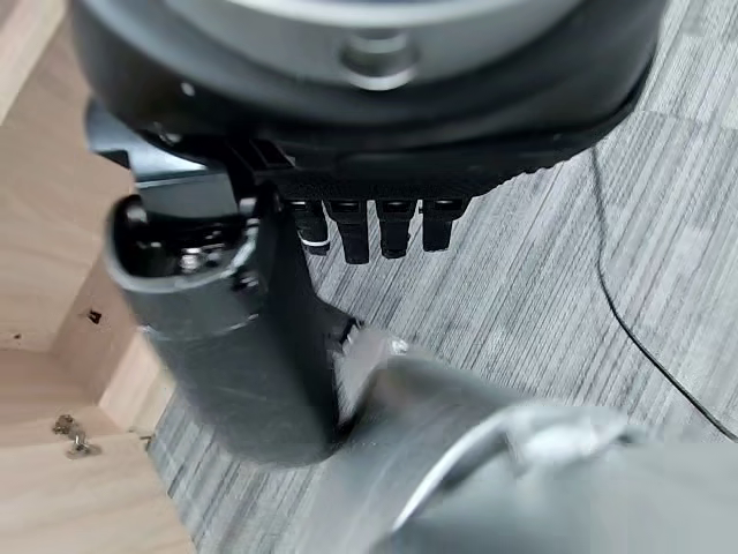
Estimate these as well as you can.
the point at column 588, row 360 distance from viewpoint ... 48.7 cm
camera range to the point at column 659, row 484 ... 10.2 cm
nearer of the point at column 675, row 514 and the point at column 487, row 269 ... The point at column 675, row 514
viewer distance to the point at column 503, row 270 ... 54.3 cm
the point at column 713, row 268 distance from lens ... 46.5 cm
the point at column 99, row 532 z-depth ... 52.4 cm
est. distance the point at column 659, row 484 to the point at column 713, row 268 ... 53.0 cm
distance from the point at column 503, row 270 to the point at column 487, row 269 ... 2.4 cm
